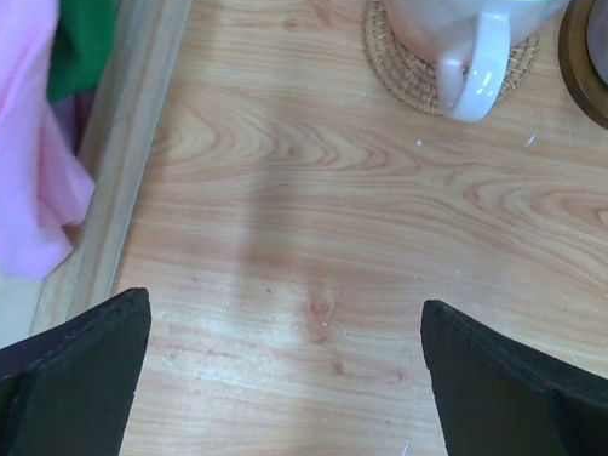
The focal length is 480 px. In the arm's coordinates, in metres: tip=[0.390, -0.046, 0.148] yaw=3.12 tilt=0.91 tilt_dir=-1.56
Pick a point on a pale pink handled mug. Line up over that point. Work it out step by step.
Pale pink handled mug: pixel (460, 7)
Going straight down, the gripper lands at: (295, 288)
Gap right in the picture ≈ 0.067 m
Gap up in the picture ≈ 0.121 m
Picture right, in the arm's axes = (cos(yaw), sin(yaw)) = (cos(3.12), sin(3.12)) = (-1.000, 0.022)
Picture up, in the arm's axes = (-sin(yaw), cos(yaw)) = (-0.022, -1.000)
Move = gap right · picture right + gap up · picture up = 0.067 · (-1.000, 0.022) + 0.121 · (-0.022, -1.000) = (-0.070, -0.120) m
New position = tip + move = (0.390, -0.046) + (-0.070, -0.120) = (0.320, -0.166) m
Length of the move = √((-0.070)² + (-0.120)²) = 0.139 m
Lined up to begin with (within 0.02 m)? 0.139 ≥ 0.02, so no
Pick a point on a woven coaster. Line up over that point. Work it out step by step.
Woven coaster: pixel (403, 73)
Going straight down, the gripper lands at: (295, 288)
Gap right in the picture ≈ 0.059 m
Gap up in the picture ≈ 0.124 m
Picture right, in the arm's axes = (cos(yaw), sin(yaw)) = (cos(3.12), sin(3.12)) = (-1.000, 0.022)
Picture up, in the arm's axes = (-sin(yaw), cos(yaw)) = (-0.022, -1.000)
Move = gap right · picture right + gap up · picture up = 0.059 · (-1.000, 0.022) + 0.124 · (-0.022, -1.000) = (-0.062, -0.123) m
New position = tip + move = (0.390, -0.046) + (-0.062, -0.123) = (0.328, -0.169) m
Length of the move = √((-0.062)² + (-0.123)²) = 0.138 m
Lined up to begin with (within 0.02 m)? 0.138 ≥ 0.02, so no
